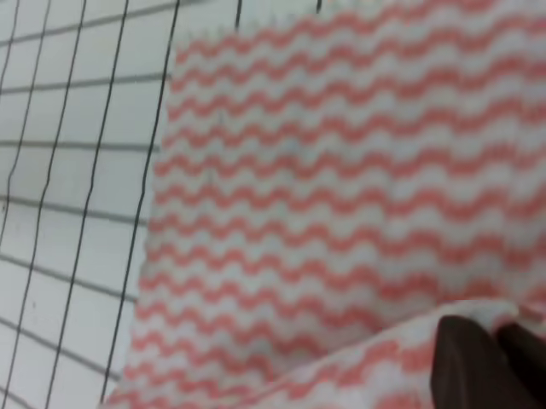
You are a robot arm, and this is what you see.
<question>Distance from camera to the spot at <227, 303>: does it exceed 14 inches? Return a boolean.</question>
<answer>False</answer>
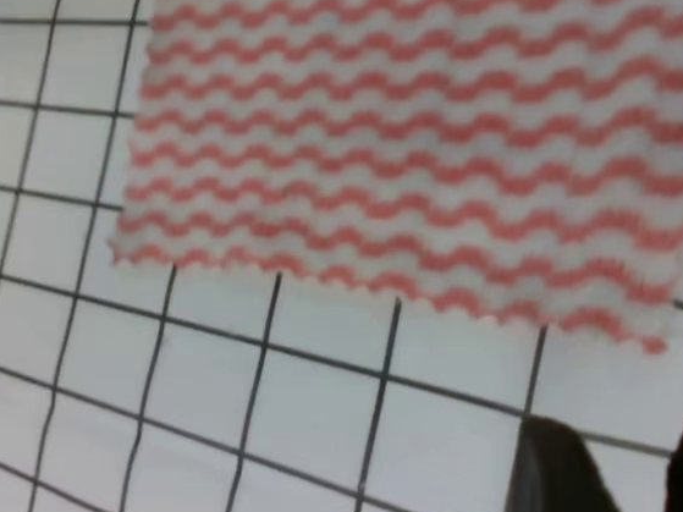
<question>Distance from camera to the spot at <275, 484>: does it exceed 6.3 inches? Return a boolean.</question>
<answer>True</answer>
